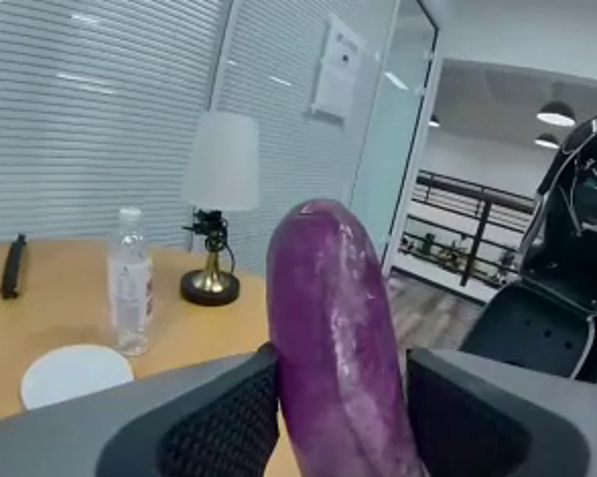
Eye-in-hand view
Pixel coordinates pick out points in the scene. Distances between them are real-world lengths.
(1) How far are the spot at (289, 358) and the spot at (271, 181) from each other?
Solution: 1.30 m
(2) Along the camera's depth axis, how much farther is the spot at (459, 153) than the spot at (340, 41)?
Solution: 2.78 m
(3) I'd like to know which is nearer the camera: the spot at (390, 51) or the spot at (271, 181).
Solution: the spot at (271, 181)
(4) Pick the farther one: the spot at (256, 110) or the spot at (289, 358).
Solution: the spot at (256, 110)
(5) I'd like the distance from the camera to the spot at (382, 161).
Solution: 2.22 m
